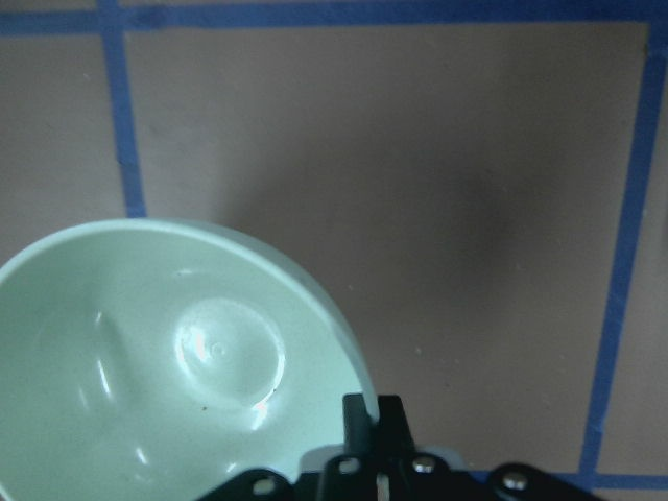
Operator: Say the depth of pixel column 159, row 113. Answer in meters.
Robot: 0.235
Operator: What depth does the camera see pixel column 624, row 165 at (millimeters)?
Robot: 224
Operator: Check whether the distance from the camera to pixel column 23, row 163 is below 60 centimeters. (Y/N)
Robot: Y.
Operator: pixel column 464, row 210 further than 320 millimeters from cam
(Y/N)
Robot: N.
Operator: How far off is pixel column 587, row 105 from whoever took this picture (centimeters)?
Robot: 21.8
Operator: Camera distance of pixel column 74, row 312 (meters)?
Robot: 0.181
